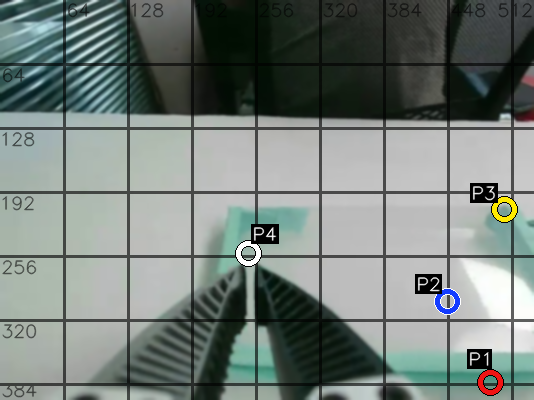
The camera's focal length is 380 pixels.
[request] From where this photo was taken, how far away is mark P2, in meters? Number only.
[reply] 0.253
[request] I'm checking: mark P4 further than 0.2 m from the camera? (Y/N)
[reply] Y
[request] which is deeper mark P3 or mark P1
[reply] mark P3
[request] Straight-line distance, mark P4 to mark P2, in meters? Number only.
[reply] 0.145
